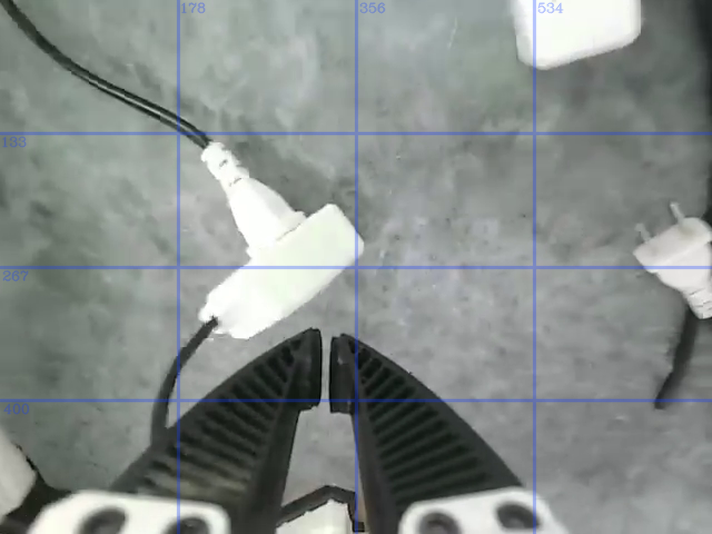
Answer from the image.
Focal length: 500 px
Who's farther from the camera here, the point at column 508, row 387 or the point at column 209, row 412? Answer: The point at column 508, row 387.
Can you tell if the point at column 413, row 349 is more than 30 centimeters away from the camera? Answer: Nope.
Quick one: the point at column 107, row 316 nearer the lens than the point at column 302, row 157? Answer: Nope.
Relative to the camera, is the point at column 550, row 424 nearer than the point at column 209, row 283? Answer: Nope.
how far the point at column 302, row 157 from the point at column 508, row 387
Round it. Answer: About 13 centimeters.
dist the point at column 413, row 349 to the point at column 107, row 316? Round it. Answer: About 13 centimeters.
